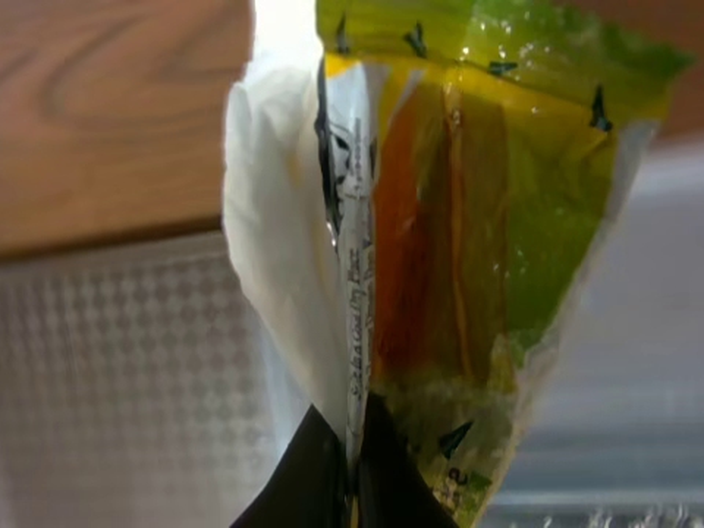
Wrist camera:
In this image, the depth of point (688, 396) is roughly 27 cm.
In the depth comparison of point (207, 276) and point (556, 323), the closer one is point (556, 323).
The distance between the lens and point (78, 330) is 35 cm.
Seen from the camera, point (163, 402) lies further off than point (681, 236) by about 7 cm.
